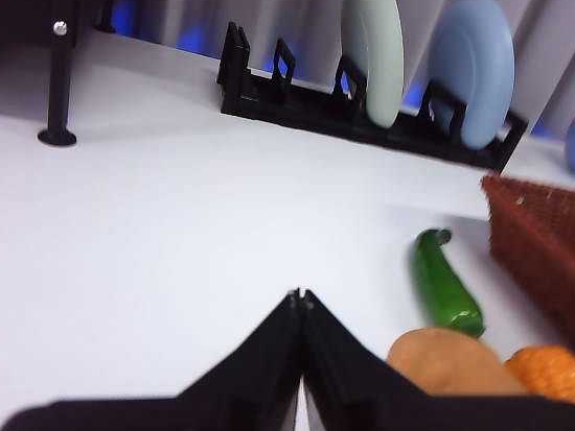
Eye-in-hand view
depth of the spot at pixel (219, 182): 41.5 cm
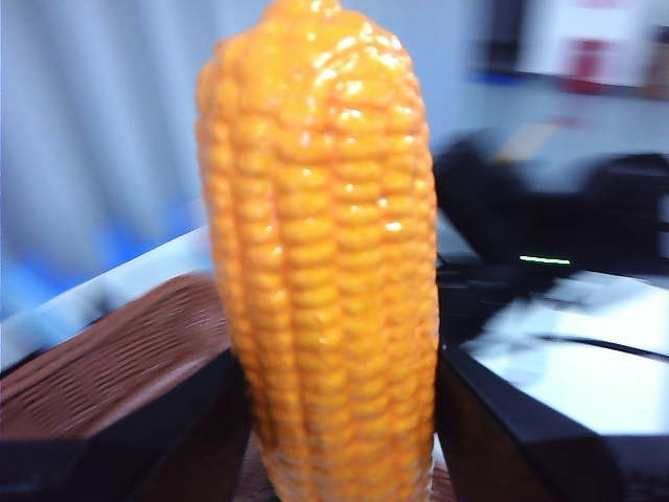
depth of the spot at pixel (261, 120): 8.6 cm
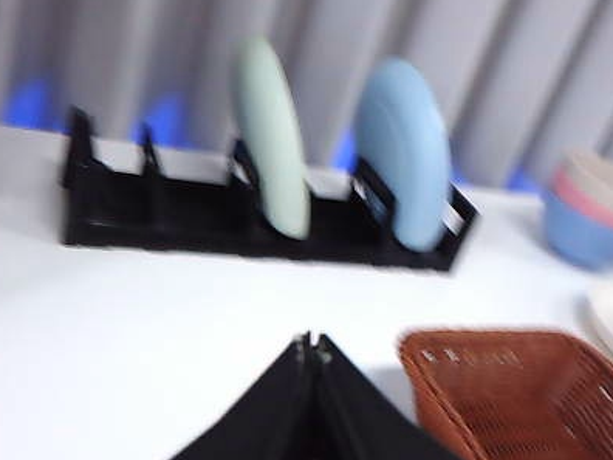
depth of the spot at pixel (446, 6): 87.5 cm
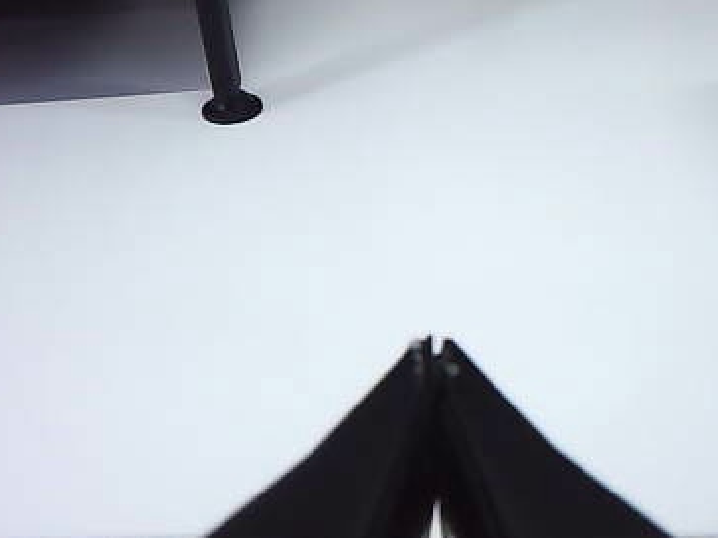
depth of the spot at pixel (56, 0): 56.4 cm
